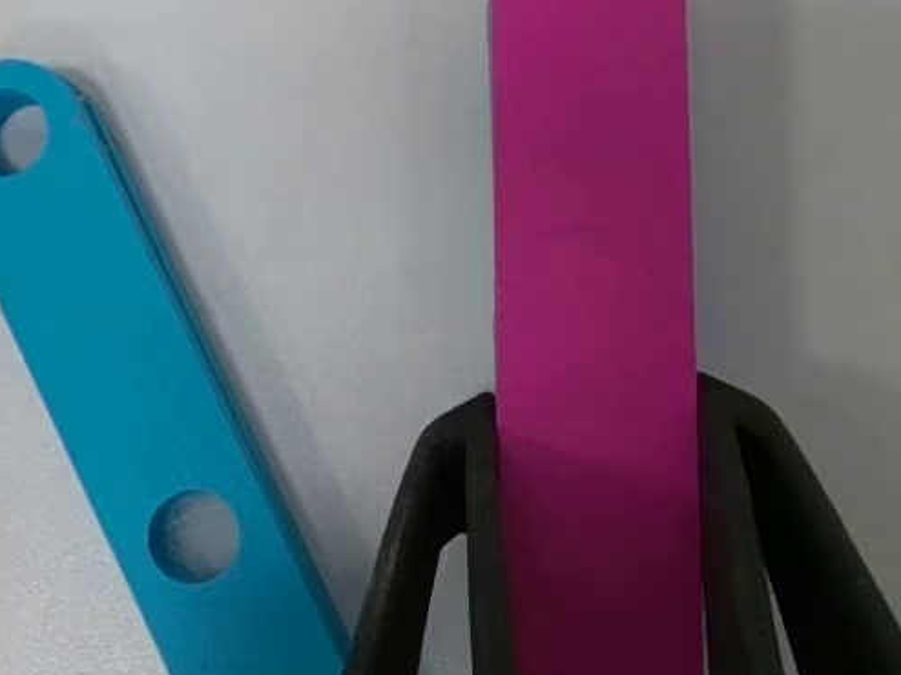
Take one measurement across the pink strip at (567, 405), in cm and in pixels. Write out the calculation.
Actual span ~ 2.0 cm
Edge pixels: (496, 408), (697, 402)
Apparent span = sqrt((697 - 496)**2 + (408 - 402)**2) = 201 px
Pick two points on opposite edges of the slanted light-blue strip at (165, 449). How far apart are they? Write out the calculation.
Actual span ~ 1.9 cm
Edge pixels: (83, 488), (244, 413)
Apparent span = sqrt((244 - 83)**2 + (488 - 413)**2) = 178 px
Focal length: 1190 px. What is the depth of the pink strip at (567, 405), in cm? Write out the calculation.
Depth = focal length * actual span / apparent span = 1190 * 2.0 / 201 = 11.8 cm
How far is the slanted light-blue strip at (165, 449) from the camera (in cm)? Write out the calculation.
Depth = focal length * actual span / apparent span = 1190 * 1.9 / 178 = 12.7 cm
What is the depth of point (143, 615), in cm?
12.9
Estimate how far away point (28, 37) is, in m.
0.143
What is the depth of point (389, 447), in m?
0.135
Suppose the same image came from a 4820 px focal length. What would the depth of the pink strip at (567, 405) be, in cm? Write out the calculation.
Depth = focal length * actual span / apparent span = 4820 * 2.0 / 201 = 48.0 cm
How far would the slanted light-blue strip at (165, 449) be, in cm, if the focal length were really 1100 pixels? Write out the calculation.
Depth = focal length * actual span / apparent span = 1100 * 1.9 / 178 = 11.7 cm
